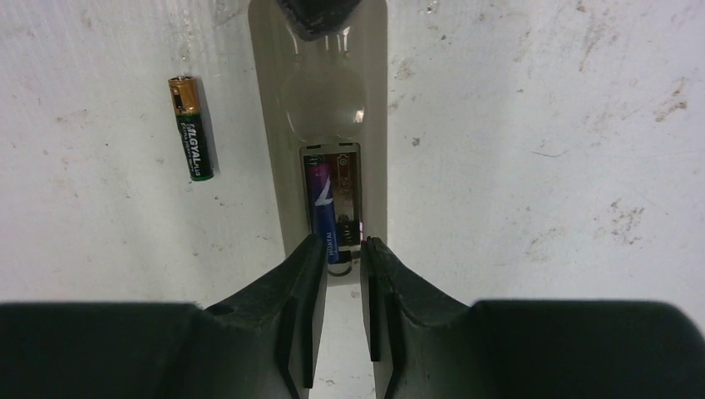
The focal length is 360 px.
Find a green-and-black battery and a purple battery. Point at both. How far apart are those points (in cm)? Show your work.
Green-and-black battery: pixel (182, 85), depth ~ 13.7 cm
Purple battery: pixel (317, 168), depth ~ 14.4 cm
Gap across the image ~ 6.0 cm
Depth gap = 14.4 - 13.7 = 0.7 cm
Straight-line distance = sqrt(gap across the image**2 + depth gap**2) = sqrt(6.0**2 + 0.7**2) = 6.0 cm
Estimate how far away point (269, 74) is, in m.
0.13
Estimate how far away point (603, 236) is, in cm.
20.8
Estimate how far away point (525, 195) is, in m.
0.19
